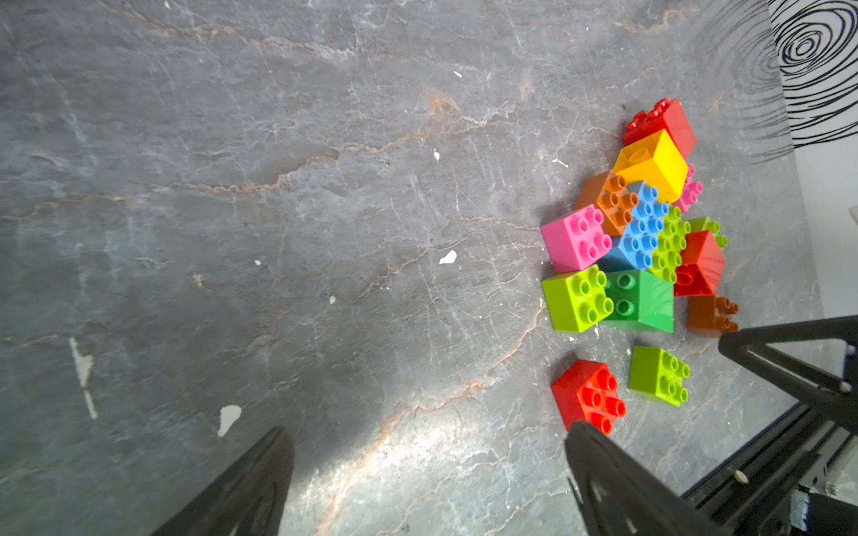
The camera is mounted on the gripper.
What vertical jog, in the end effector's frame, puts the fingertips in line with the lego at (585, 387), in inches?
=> For the arm to point straight at the lego at (585, 387), its up/down shift in the gripper's frame is 2 inches down.
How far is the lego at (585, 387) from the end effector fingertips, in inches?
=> I'd put it at 5 inches.
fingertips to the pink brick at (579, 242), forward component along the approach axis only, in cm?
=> Around 11 centimeters forward.
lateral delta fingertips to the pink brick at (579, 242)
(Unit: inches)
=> Just about 4 inches right.
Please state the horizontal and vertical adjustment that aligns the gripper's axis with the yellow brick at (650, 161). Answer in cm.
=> It's 16 centimeters right and 6 centimeters up in the gripper's frame.
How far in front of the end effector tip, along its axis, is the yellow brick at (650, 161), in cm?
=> Looks like 16 centimeters.
